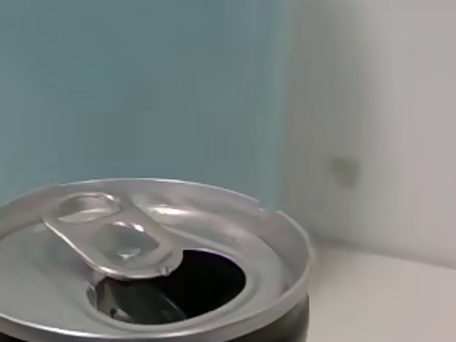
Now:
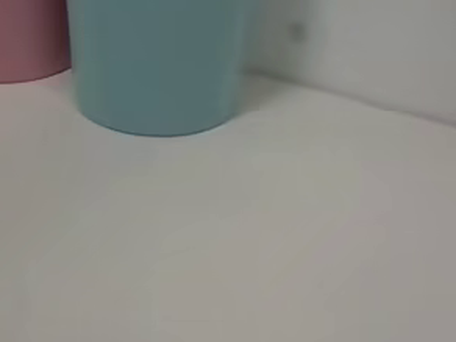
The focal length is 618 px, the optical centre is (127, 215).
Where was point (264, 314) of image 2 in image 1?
out of view
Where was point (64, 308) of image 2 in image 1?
out of view
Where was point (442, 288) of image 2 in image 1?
out of view
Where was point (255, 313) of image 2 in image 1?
out of view
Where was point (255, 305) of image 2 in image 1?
out of view
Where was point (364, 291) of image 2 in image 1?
out of view
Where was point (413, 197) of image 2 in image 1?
out of view
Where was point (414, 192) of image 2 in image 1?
out of view
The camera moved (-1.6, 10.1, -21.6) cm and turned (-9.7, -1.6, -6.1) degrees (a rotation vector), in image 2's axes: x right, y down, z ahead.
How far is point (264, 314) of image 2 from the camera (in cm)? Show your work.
Same point in image 1: out of view, so can't triangulate
Estimated depth ≈ 34.6 cm
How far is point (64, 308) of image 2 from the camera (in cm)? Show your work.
Same point in image 1: out of view, so can't triangulate
Estimated depth ≈ 35.1 cm
